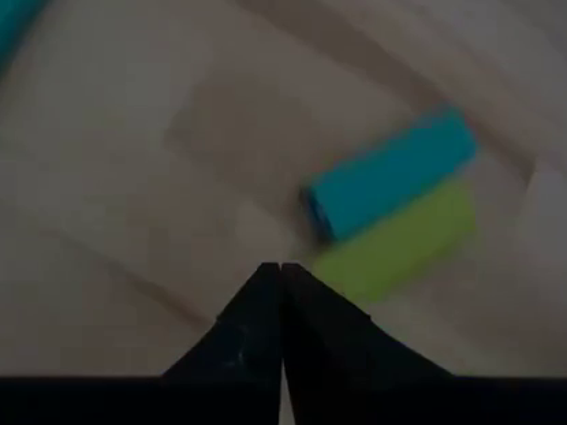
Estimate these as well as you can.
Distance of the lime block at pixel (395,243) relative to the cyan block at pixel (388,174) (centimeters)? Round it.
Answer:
About 3 cm
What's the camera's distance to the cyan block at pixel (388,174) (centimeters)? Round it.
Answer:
About 18 cm
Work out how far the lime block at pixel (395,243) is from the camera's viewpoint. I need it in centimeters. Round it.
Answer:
About 17 cm
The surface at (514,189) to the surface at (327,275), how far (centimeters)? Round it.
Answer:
About 11 cm
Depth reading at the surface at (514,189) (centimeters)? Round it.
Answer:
About 21 cm
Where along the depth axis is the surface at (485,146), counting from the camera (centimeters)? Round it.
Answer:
About 21 cm
